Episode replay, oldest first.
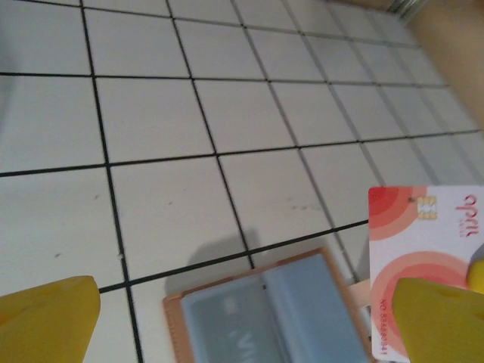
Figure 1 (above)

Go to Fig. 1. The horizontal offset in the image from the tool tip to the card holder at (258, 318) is 1.2 centimetres to the right.
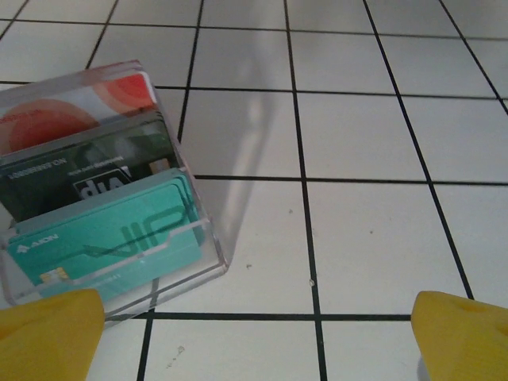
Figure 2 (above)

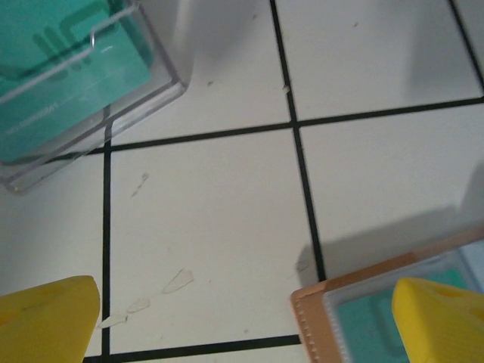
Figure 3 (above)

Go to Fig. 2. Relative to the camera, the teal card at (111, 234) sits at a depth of 16.6 centimetres.
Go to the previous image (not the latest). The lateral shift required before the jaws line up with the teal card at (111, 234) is 7.7 centimetres to the left.
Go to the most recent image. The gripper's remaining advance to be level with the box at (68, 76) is 7.8 centimetres.
